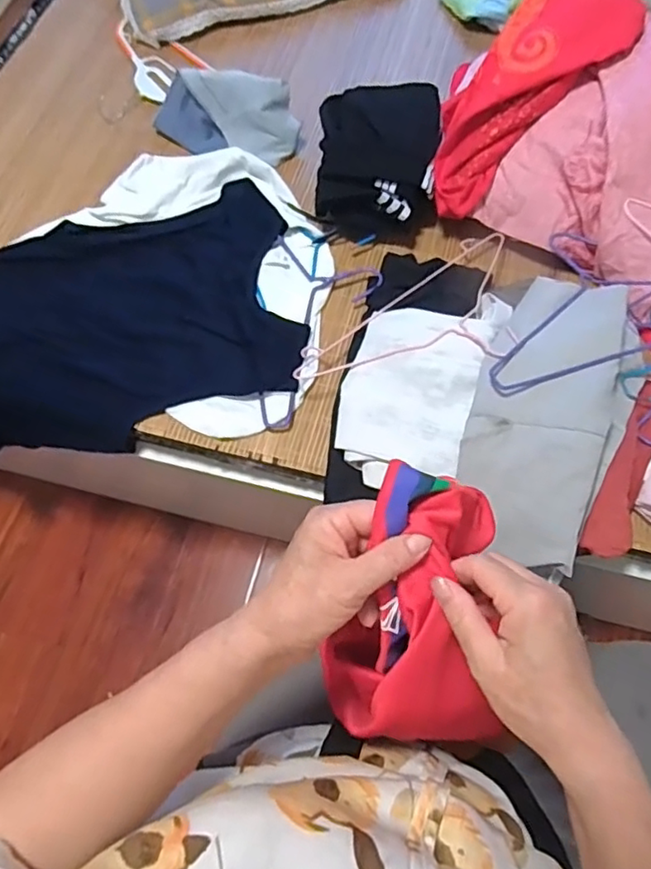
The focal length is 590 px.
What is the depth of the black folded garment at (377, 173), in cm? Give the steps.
Endpoints: (377, 85), (377, 241)
True size ≈ 22.6 cm
Size in pixels = 241 - 85 = 156 px
Depth = focal length · true size / size in pixels = 590 · 22.6 / 156 = 85.5 cm
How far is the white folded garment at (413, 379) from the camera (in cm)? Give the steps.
Endpoints: (511, 307), (367, 485)
True size ≈ 28.0 cm
Size in pixels = √((511 - 367)² + (485 - 307)²) = 229 px
Depth = focal length · true size / size in pixels = 590 · 28.0 / 229 = 72.1 cm
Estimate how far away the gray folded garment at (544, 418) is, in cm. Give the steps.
Endpoints: (620, 286), (516, 562)
True size ≈ 33.6 cm
Size in pixels = √((620 - 516)² + (562 - 286)²) = 295 px
Depth = focal length · true size / size in pixels = 590 · 33.6 / 295 = 67.2 cm
